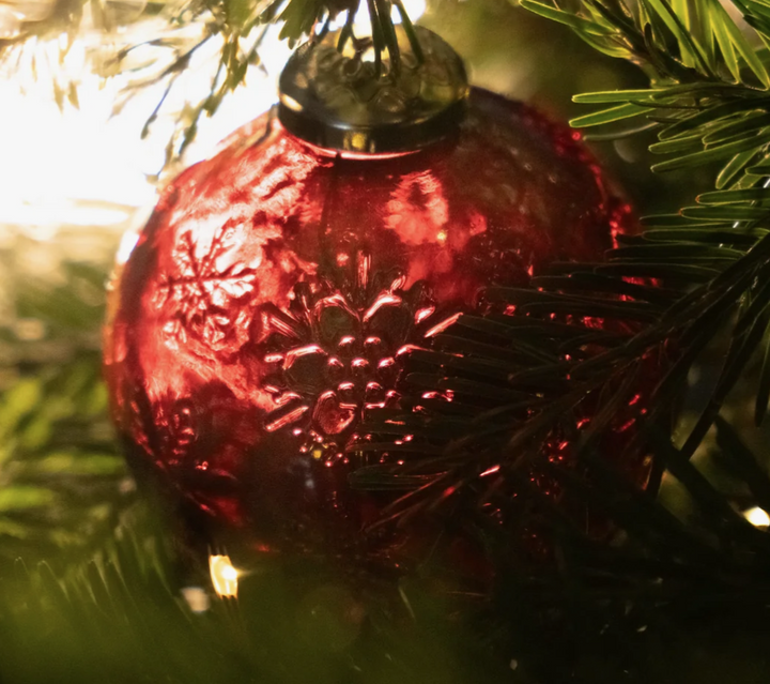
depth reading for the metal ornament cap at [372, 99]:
158 millimetres.
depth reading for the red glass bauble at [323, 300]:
154 millimetres.
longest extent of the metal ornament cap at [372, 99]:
27 millimetres.
